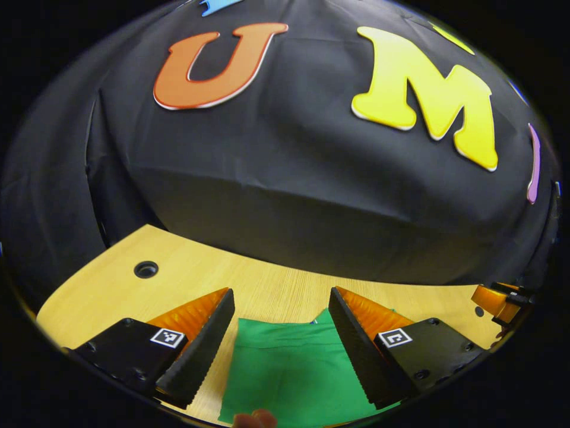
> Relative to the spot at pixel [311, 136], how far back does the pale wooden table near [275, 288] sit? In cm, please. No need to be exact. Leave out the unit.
4
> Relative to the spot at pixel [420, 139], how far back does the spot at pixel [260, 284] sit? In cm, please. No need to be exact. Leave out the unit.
9
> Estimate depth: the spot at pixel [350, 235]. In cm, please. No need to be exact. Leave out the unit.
32
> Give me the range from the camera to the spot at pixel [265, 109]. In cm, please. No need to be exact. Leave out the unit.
27
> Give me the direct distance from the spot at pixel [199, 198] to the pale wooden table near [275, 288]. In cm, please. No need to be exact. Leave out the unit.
24
